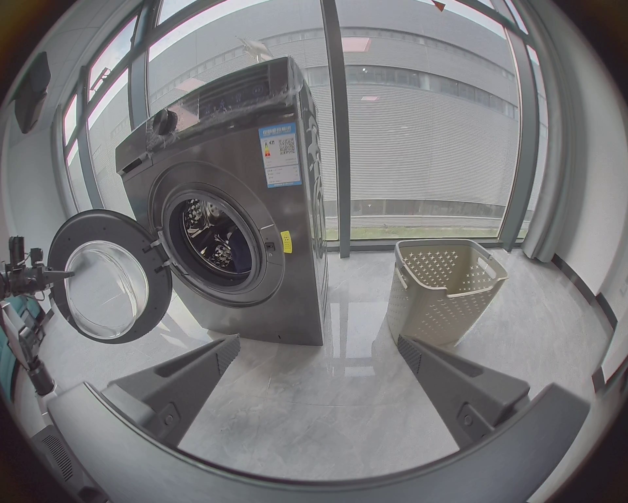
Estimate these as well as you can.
Question: When you look at this photo, can you tell me which of the two, pixel (380, 100) or pixel (287, 292), is positioned farther away from the camera that took it?
Answer: Pixel (380, 100).

Question: What's the range from the camera to pixel (396, 391)?
Answer: Around 43.0 centimetres.

Question: Work out how far pixel (455, 284) is from the camera's viewpoint.
Answer: Around 63.4 centimetres.

Question: Pixel (450, 167) from pixel (339, 262), distance?
Answer: Around 97.5 centimetres.

Question: How far does the camera sit from pixel (450, 167)?
Answer: Around 84.0 centimetres.

Question: How distant is pixel (287, 292) from pixel (380, 100)?
Answer: Around 103.7 centimetres.

Question: I need to know: is pixel (288, 340) nearer the camera than pixel (339, 262) is?
Answer: Yes.

